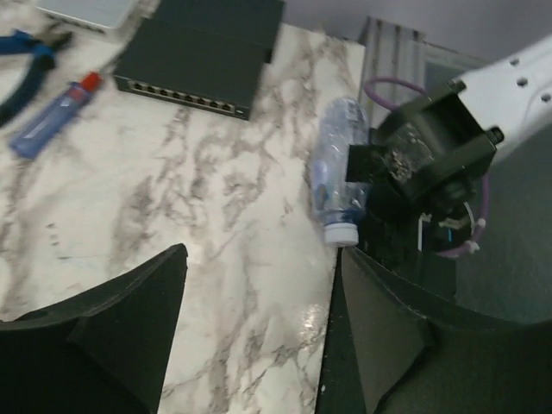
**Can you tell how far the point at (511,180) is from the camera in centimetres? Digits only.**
42.0

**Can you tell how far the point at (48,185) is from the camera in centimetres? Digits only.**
32.9

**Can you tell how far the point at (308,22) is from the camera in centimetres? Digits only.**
50.3

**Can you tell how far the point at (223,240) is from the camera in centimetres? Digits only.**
33.4

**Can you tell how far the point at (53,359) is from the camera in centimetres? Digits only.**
6.1

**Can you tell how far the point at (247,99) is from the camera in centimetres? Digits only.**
38.3

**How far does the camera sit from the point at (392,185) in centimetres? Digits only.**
30.8

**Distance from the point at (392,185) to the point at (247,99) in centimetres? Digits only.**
19.0

